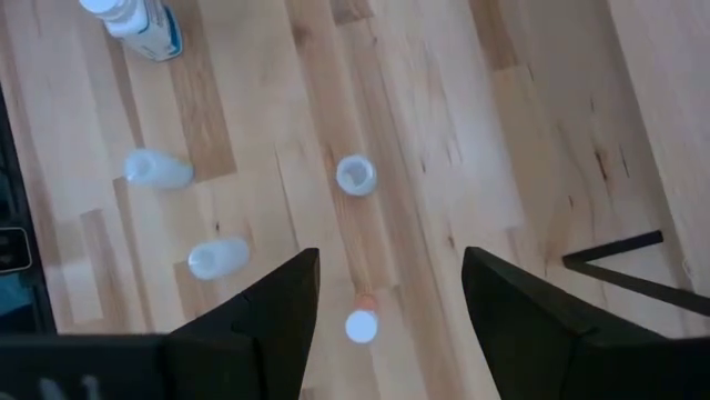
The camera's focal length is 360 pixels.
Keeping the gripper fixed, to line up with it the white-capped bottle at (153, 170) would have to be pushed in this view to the right.
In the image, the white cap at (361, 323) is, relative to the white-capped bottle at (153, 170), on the right.
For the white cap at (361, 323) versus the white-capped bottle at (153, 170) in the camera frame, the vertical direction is down.
